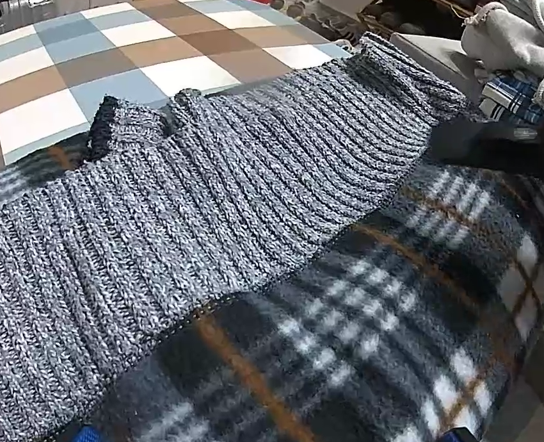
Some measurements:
How far away does the spot at column 498, row 287 sit from the point where this was shot (inches)? Number only.
=> 5.0
Find the depth of the spot at column 440, row 268. Use inches. Number only.
=> 5.1
distance camera the spot at column 431, row 305
Use inches. Number only.
=> 4.7
How far back from the lens is the spot at column 543, row 250 (inches)? Number only.
=> 5.5
Camera-to-spot at column 432, row 185 range (inches)? Number only.
=> 6.2
